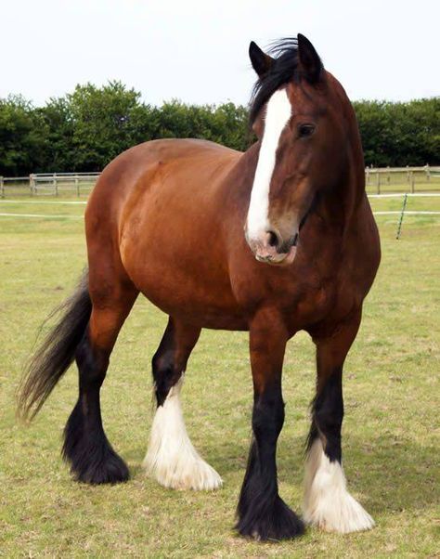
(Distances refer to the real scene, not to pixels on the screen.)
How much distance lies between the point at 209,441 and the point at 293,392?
130 centimetres

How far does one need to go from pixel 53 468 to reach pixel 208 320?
1499 millimetres

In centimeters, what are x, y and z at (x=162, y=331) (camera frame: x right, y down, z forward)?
(-68, 61, 899)

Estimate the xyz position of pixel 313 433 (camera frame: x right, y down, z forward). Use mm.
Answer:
(493, 812, 4012)

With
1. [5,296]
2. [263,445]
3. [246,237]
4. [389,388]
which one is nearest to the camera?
[246,237]

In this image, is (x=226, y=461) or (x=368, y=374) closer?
(x=226, y=461)

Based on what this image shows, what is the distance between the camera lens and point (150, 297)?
14.7ft

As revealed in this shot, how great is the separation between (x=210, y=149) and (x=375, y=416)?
7.85 ft

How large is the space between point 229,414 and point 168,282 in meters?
1.90

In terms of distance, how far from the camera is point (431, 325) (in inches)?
348

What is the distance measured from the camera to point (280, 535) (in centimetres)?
363

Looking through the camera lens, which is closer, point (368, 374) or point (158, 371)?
point (158, 371)

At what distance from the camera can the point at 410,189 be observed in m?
34.6

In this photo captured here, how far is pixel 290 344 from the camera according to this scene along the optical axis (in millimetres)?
8211

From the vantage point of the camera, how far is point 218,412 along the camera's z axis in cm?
584

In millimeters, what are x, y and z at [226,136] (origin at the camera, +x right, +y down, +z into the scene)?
(412, -9733, 51875)

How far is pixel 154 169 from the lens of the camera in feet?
15.5

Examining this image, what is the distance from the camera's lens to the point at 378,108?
61844 mm

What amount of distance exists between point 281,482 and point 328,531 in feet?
2.46

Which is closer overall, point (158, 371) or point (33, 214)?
point (158, 371)

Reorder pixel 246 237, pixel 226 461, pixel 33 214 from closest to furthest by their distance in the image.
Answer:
pixel 246 237
pixel 226 461
pixel 33 214

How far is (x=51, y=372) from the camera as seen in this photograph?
498cm

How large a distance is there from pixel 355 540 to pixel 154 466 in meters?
1.47
